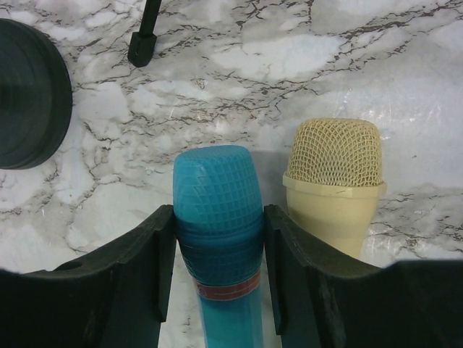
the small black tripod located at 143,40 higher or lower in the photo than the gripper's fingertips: higher
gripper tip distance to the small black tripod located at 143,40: 4.6 inches
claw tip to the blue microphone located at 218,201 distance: 1.1 inches
